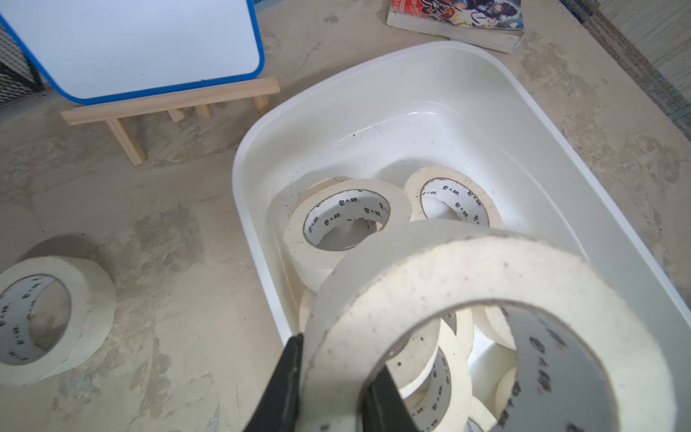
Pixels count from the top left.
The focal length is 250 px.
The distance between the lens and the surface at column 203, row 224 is 29.8 centimeters.
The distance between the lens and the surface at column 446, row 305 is 6.7 centimeters.
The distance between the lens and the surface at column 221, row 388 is 26.4 centimeters.
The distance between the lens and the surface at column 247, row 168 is 23.5 centimeters.
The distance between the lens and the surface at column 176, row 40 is 21.9 centimeters.
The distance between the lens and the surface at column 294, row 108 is 24.1 centimeters.
